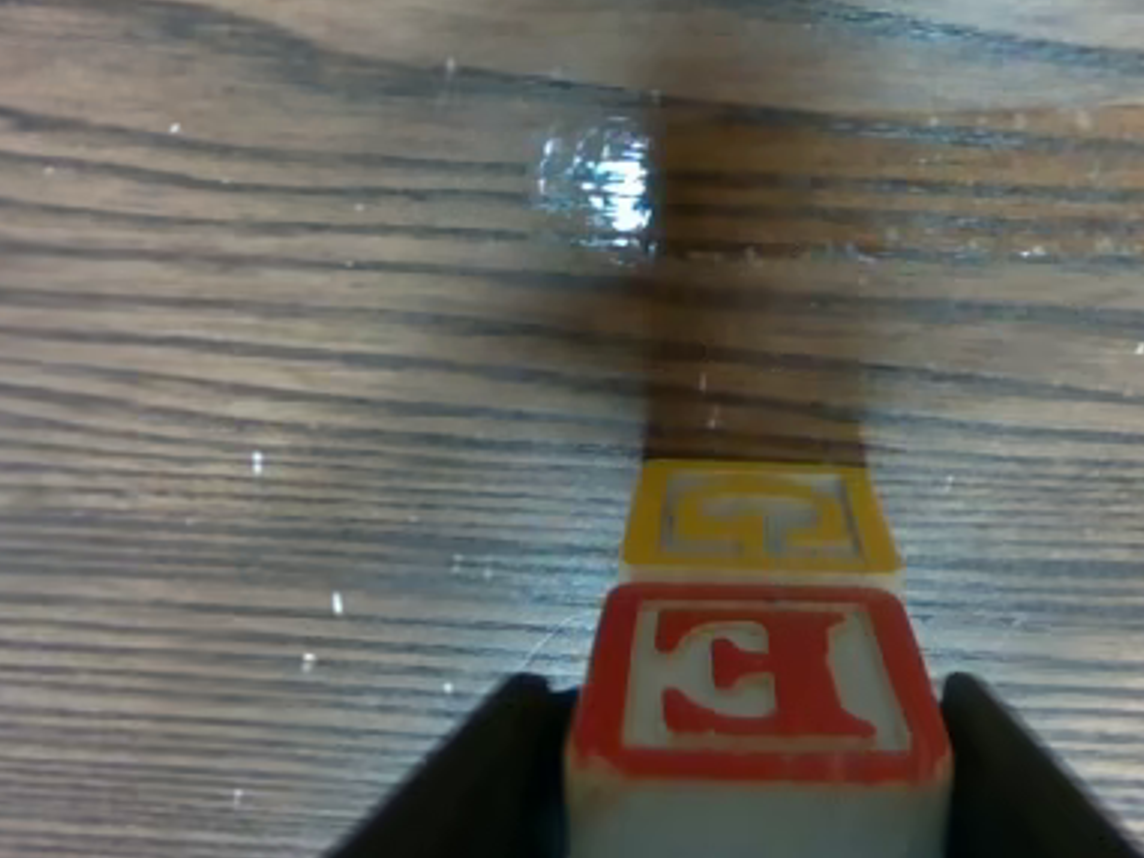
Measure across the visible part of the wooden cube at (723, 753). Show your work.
Real size ≈ 3.0 cm
Endpoints: (568, 753), (947, 753)
Apparent size = 947 - 568 = 379 px
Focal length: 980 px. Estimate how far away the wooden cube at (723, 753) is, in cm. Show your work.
Depth = focal length · real size / apparent size = 980 · 3.0 / 379 = 7.8 cm
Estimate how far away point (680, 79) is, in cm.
11.4
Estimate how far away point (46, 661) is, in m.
0.14
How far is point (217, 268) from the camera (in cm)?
12.2
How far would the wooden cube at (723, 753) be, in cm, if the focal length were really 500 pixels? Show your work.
Depth = focal length · real size / apparent size = 500 · 3.0 / 379 = 4.0 cm
